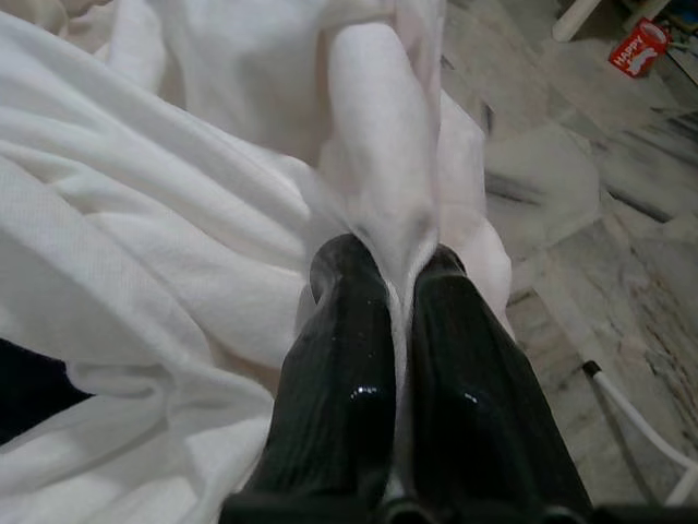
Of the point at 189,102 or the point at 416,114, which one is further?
the point at 189,102

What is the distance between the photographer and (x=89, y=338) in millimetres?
95

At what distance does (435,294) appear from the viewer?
0.069 metres

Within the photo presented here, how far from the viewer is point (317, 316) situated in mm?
68

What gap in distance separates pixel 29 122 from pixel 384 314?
0.099 m

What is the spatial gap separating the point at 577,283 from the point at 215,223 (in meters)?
1.085

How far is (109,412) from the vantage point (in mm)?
109

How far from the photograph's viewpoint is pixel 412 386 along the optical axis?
65 mm

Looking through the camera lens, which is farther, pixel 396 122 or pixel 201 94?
pixel 201 94

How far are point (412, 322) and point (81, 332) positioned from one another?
2.85 inches

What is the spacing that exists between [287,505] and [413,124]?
0.230ft

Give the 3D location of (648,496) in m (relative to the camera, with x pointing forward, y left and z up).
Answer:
(0.863, -0.583, -0.457)

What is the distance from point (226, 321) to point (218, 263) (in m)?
0.013

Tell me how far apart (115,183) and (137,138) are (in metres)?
0.014

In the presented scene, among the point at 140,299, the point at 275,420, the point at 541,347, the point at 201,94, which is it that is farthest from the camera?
the point at 541,347

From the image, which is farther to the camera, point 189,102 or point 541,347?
point 541,347

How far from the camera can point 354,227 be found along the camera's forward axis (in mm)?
85

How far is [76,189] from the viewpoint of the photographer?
0.326ft

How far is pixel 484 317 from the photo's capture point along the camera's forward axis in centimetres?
6.7

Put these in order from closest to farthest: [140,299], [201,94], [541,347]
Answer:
[140,299], [201,94], [541,347]

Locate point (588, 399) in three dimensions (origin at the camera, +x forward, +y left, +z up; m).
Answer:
(0.914, -0.496, -0.286)

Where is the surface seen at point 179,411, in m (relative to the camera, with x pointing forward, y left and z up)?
(0.101, 0.039, -0.034)

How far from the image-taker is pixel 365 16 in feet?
0.292
